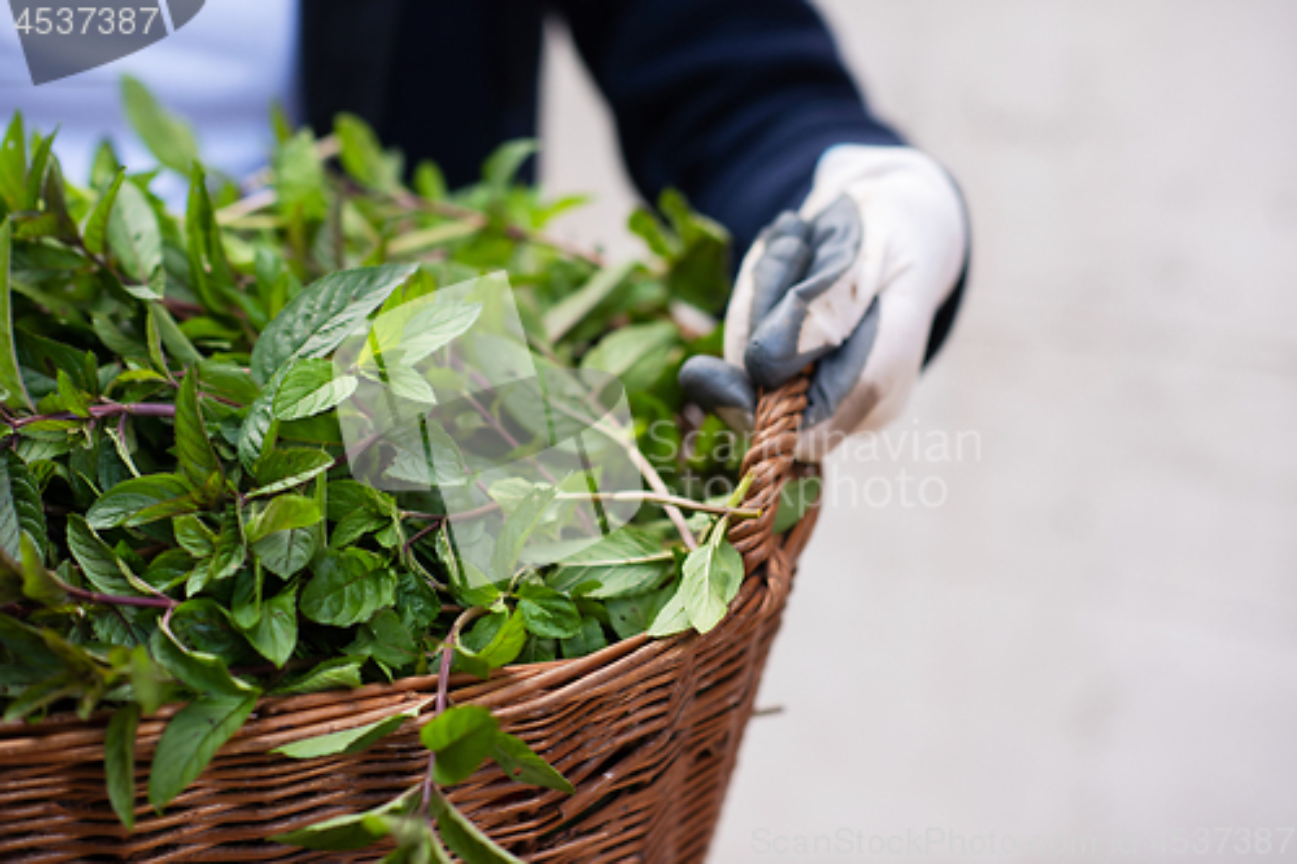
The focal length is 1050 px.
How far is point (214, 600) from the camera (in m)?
0.284
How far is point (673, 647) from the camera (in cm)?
30.1
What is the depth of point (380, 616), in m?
0.291
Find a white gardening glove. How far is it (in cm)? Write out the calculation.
Pixel: (841, 294)
Endpoints: (740, 424), (929, 159)
Apparent size = √((929 - 740)² + (424 - 159)²) = 325 px
Actual size ≈ 12.0 cm
Distance from the camera = focal length × actual size / apparent size = 1050 × 12.0 / 325 = 38.8 cm
